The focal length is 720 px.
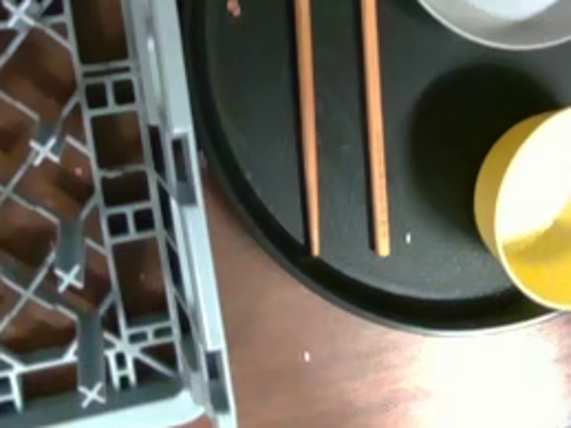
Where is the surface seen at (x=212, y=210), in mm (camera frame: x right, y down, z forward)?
(-41, -2, 401)

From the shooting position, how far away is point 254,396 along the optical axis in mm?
436

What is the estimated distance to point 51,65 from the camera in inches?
14.02

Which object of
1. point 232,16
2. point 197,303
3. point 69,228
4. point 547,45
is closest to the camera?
point 197,303

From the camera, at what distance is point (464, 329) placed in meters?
0.441

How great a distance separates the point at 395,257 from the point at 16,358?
0.725ft

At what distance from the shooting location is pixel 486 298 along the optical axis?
0.456 metres

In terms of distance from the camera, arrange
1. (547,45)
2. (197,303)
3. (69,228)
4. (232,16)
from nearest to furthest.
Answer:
(197,303), (69,228), (232,16), (547,45)

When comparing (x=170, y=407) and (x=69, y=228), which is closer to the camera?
(x=69, y=228)

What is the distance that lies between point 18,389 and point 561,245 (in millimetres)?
331

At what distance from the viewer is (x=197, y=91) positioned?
0.364 metres

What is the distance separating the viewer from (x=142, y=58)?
0.322 m

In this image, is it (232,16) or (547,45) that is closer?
(232,16)

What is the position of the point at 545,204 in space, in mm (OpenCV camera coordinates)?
(163, -6, 450)

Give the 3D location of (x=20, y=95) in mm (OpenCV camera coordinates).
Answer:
(-133, -59, 356)

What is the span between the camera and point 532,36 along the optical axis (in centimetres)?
41.4

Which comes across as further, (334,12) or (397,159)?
(397,159)

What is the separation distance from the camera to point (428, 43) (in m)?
0.408

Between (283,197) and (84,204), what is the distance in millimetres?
109

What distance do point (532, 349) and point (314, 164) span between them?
0.206 meters

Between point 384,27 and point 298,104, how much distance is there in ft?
0.216

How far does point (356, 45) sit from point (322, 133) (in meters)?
0.053

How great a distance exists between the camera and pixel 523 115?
17.12 inches
